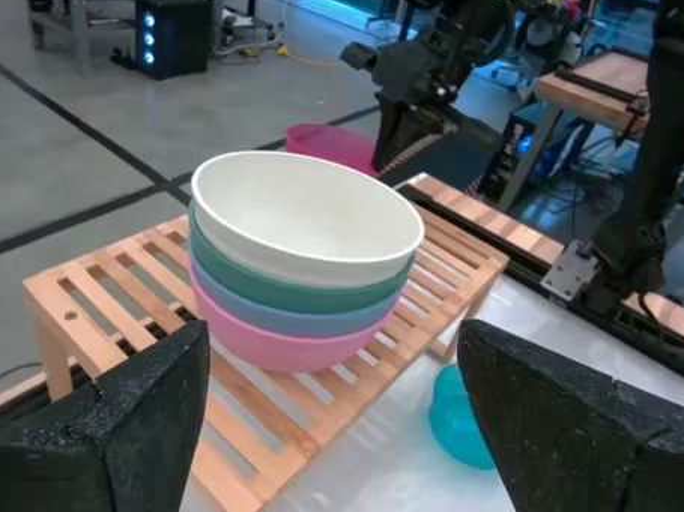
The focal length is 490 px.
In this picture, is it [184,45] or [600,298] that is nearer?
[600,298]

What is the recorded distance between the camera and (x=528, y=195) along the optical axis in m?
2.729

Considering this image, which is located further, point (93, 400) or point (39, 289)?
point (39, 289)

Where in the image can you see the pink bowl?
(331, 138)

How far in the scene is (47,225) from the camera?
1969mm

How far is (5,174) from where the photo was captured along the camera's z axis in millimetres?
2164

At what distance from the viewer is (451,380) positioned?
1.853 feet

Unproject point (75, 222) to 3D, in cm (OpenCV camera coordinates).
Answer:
(-117.4, -14.6, 203.2)

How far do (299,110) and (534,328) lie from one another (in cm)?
304.1

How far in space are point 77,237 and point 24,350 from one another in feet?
2.032

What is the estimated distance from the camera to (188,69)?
358.7cm

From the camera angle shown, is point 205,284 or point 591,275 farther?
point 591,275

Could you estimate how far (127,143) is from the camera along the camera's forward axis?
2.639 metres

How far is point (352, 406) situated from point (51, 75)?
144.00 inches

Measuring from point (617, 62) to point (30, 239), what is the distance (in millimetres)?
2760

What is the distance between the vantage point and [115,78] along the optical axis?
329.2cm

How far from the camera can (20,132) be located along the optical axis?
97.81 inches

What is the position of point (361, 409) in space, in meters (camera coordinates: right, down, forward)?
(0.013, 0.109, 0.348)
